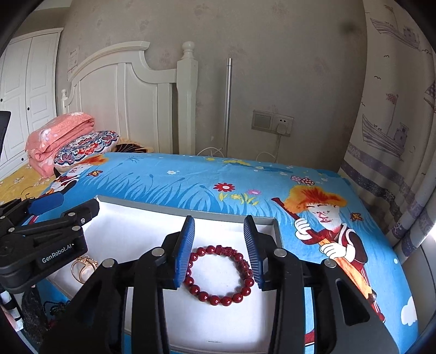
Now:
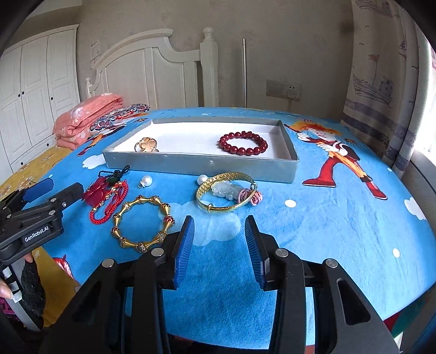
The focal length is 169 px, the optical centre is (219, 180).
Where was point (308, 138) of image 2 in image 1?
[309, 232]
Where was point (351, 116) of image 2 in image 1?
[355, 168]
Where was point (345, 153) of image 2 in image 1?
[353, 255]
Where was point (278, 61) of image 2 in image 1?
[269, 88]
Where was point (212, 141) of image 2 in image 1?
hidden
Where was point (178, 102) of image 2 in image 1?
[150, 130]
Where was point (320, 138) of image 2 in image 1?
[323, 228]
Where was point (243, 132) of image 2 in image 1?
[218, 248]
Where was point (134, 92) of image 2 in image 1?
[105, 113]
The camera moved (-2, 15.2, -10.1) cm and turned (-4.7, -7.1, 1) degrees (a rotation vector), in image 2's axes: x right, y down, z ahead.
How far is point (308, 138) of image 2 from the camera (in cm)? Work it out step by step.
In image 1: (309, 232)
Lens distortion: too large to triangulate
Estimated depth ≈ 31.9 cm
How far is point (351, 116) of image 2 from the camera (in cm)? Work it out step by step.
In image 1: (355, 168)
Lens distortion: too large to triangulate
Estimated depth ≈ 41.9 cm
